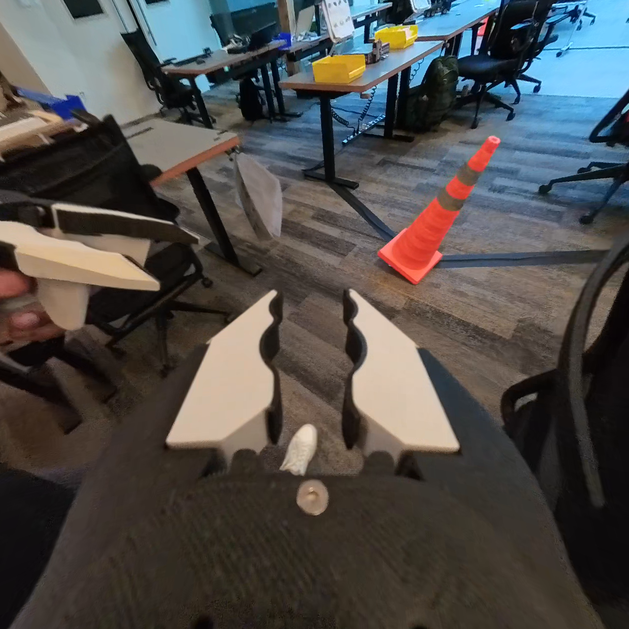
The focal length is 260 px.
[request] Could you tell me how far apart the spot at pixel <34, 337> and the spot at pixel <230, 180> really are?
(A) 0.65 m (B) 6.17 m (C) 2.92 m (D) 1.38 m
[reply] (C)
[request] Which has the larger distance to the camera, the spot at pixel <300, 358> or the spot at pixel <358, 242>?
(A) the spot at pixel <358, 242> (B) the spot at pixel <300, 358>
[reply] (A)
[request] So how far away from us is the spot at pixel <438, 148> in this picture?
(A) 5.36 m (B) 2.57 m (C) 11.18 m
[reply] (B)
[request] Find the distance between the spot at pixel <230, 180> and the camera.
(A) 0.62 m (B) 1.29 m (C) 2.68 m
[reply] (C)
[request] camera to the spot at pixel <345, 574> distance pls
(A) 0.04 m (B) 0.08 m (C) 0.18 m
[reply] (A)
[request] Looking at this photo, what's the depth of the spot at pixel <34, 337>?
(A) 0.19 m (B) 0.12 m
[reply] (A)
